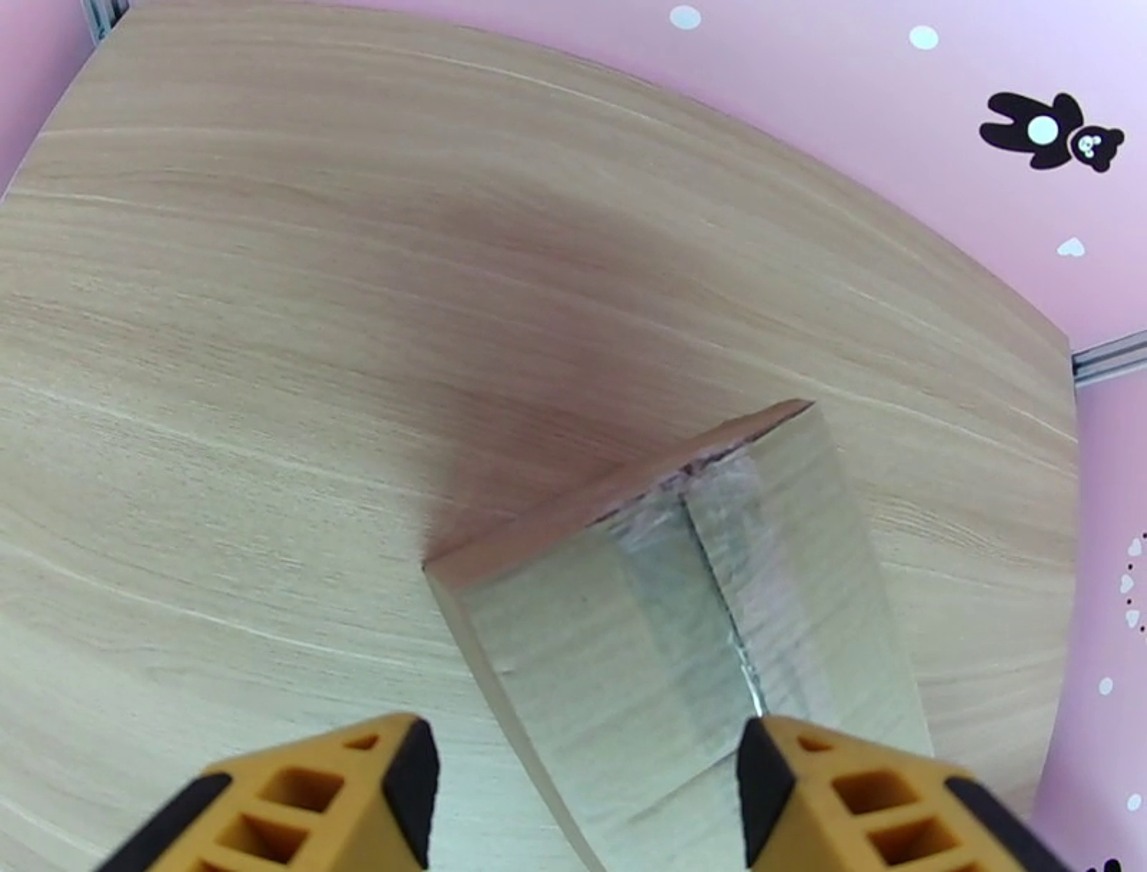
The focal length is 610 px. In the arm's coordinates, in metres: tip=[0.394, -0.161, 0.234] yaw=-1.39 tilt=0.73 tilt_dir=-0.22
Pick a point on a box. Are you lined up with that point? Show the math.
Box: pixel (716, 603)
Spot straight below the gripper: (514, 676)
Offset right in the picture ≈ 0.059 m
Offset up in the picture ≈ 0.018 m
Picture right, in the arm's axes = (cos(yaw), sin(yaw)) = (cos(-1.39), sin(-1.39)) = (0.180, -0.984)
Picture up, in the arm's axes = (-sin(yaw), cos(yaw)) = (0.984, 0.180)
Move = offset right × picture right + offset up × picture up = 0.059 × (0.180, -0.984) + 0.018 × (0.984, 0.180) = (0.028, -0.055) m
New position = tip + move = (0.394, -0.161) + (0.028, -0.055) = (0.422, -0.216) m
Distance to move = √(0.028² + (-0.055)²) = 0.062 m
Lined up (within 0.02 m)? 0.062 ≥ 0.02, so no
